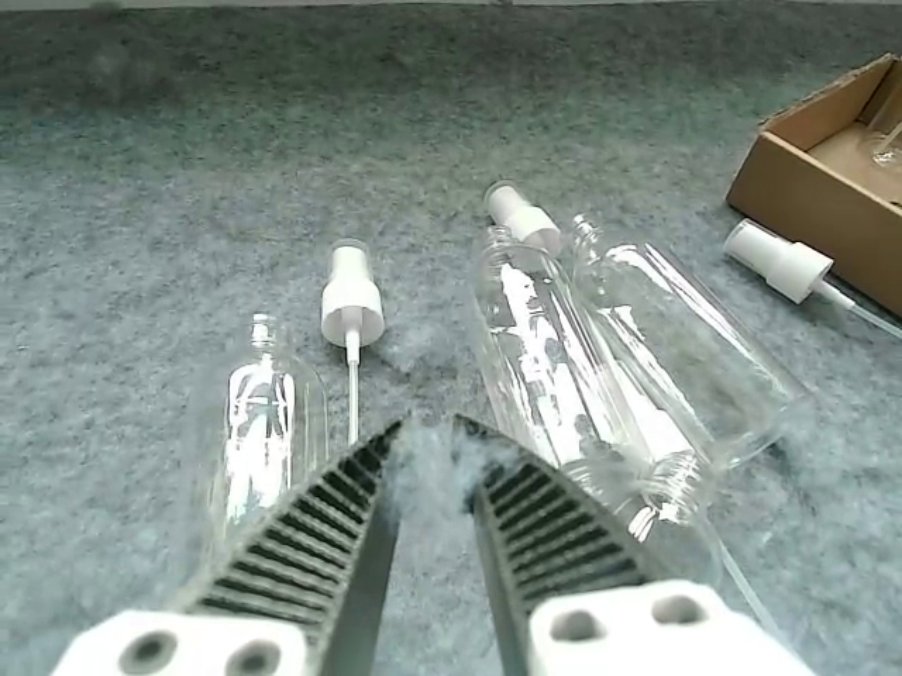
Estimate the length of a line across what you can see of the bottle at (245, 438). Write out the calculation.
True size ≈ 4.2 cm
Opposite edges: (194, 442), (326, 432)
Size in the image = √((326 − 194)² + (442 − 432)²) = 132 px
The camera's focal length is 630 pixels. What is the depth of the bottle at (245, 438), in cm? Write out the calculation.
Distance = focal length × true size ÷ size in the image = 630 × 4.2 ÷ 132 = 20.0 cm
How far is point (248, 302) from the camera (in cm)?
24.7
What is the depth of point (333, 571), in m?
0.091
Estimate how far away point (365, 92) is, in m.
0.349
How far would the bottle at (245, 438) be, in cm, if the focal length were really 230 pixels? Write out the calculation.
Distance = focal length × true size ÷ size in the image = 230 × 4.2 ÷ 132 = 7.3 cm
